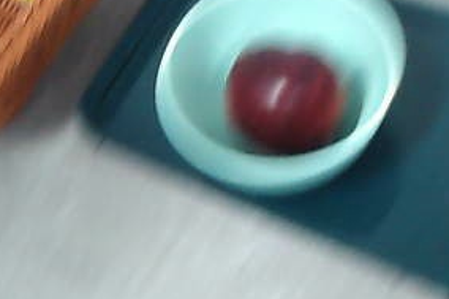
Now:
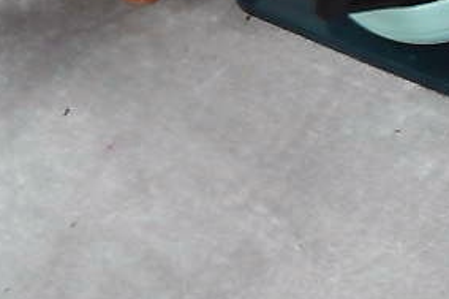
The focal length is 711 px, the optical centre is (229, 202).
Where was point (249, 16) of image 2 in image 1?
[98, 146]
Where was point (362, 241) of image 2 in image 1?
out of view
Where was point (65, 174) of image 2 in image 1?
out of view
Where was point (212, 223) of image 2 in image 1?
out of view
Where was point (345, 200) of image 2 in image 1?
out of view
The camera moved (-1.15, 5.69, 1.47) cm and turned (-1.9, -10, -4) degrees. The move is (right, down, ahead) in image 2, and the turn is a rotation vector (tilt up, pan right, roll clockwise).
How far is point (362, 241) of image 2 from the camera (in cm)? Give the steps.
Same point in image 1: out of view, so can't triangulate
Depth by eye ≈ 33.6 cm
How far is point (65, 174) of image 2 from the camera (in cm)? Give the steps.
Same point in image 1: out of view, so can't triangulate
Depth by eye ≈ 41.0 cm
